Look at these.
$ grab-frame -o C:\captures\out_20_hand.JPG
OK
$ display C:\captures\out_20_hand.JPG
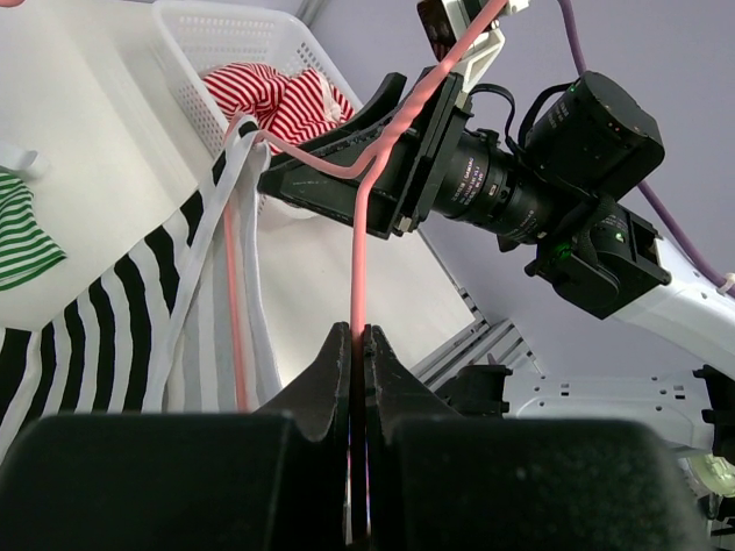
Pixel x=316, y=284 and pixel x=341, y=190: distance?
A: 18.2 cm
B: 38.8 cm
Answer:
B
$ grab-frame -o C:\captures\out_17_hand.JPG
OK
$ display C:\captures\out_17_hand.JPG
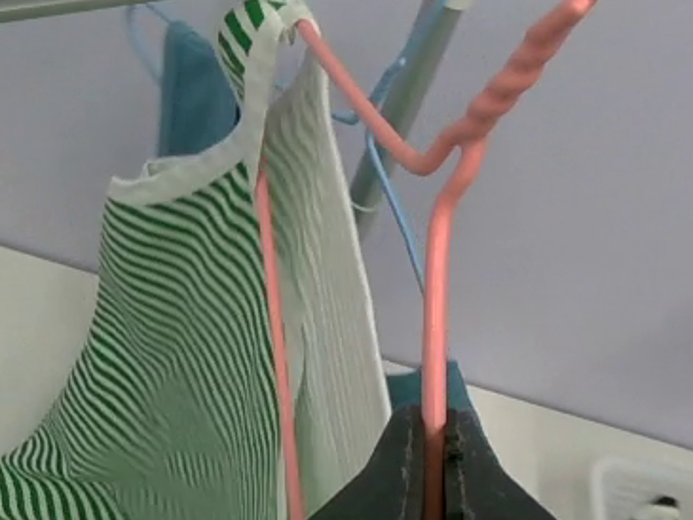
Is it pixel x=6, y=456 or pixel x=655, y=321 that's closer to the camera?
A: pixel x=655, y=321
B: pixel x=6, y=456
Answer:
B
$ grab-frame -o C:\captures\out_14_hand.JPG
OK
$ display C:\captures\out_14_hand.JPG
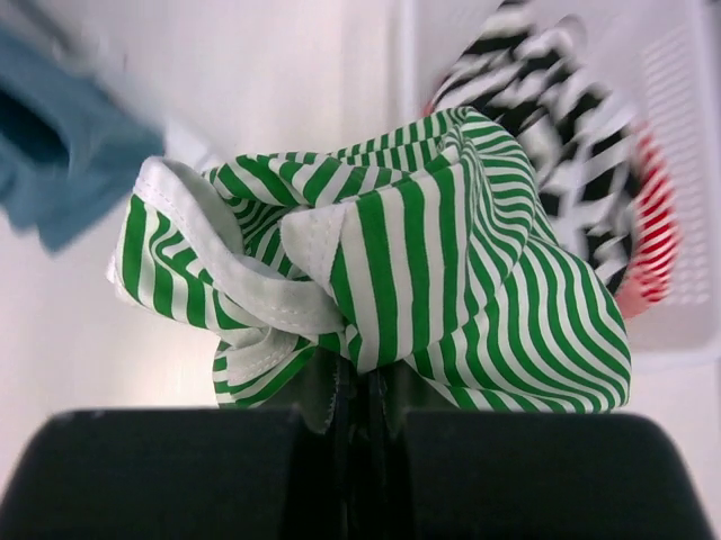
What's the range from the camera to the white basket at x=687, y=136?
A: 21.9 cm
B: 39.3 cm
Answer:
B
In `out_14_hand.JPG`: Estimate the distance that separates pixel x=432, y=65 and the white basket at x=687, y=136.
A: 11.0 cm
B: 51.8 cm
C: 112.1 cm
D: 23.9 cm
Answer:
D
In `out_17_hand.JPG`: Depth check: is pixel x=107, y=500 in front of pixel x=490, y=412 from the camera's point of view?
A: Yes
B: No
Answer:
A
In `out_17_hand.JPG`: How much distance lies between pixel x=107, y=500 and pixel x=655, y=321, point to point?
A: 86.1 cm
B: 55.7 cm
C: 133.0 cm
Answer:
B
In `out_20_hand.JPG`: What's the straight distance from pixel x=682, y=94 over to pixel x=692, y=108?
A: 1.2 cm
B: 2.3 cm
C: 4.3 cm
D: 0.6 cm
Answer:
B
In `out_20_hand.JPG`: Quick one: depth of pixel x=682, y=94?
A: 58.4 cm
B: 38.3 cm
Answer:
A
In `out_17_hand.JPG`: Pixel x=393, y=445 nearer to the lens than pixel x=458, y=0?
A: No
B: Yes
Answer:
B
